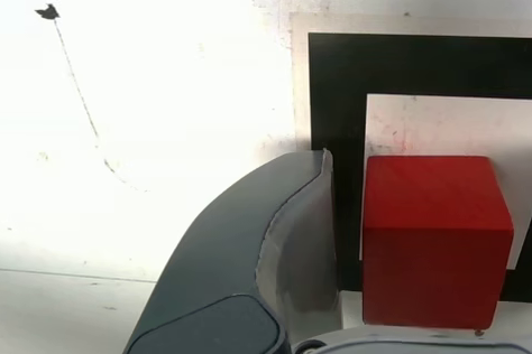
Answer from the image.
In this image, the depth of the red cube is roughly 11.7 cm.
To fit around the red cube, the fingers should spread 3.9 cm.
